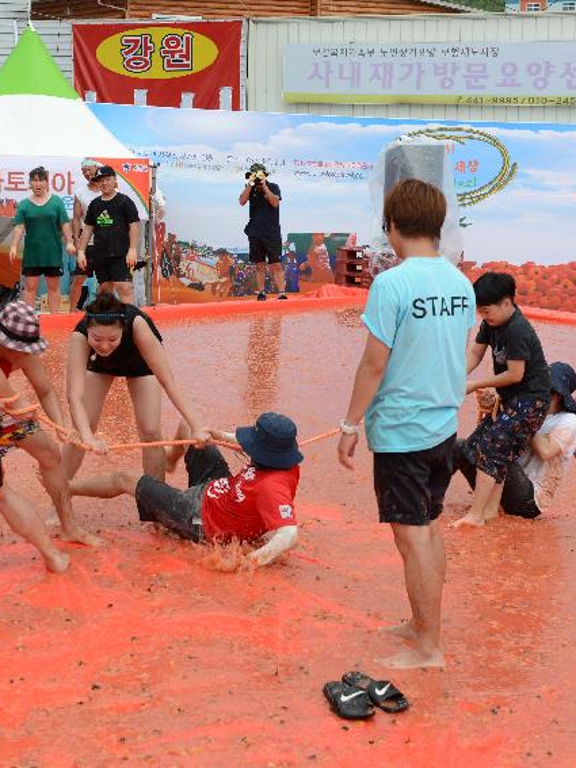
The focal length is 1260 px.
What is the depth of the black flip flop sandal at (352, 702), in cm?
443.0
